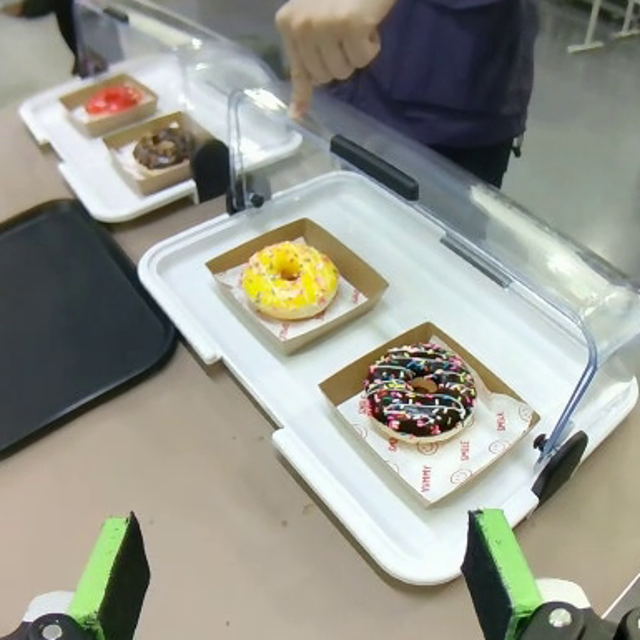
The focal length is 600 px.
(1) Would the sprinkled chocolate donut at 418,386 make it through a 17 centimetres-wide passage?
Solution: yes
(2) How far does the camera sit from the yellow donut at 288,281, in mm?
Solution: roughly 580 millimetres
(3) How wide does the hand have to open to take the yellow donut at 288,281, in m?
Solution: roughly 0.091 metres
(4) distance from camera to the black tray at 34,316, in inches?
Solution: roughly 23.1 inches
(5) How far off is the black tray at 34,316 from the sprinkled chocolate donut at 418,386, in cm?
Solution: roughly 40.8 centimetres
